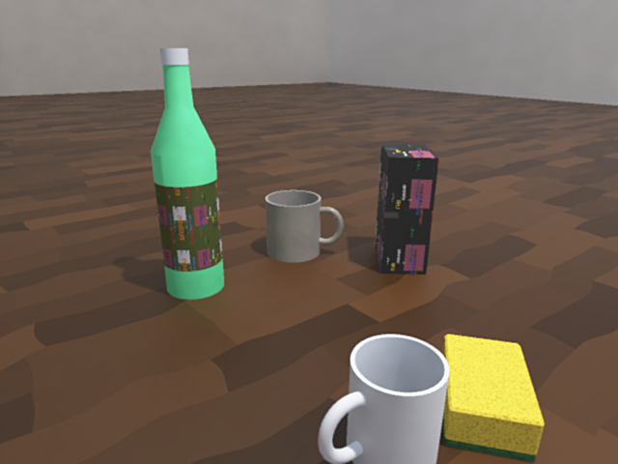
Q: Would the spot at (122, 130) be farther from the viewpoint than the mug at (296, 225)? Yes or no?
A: yes
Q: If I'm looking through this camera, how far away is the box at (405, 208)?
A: 24.8 inches
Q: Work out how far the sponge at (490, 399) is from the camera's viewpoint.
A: 14.6 inches
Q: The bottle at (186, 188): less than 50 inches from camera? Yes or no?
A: yes
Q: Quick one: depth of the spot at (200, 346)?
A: 19.7 inches
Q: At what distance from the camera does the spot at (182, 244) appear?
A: 22.3 inches
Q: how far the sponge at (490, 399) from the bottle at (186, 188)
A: 15.1 inches
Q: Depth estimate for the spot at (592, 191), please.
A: 42.1 inches
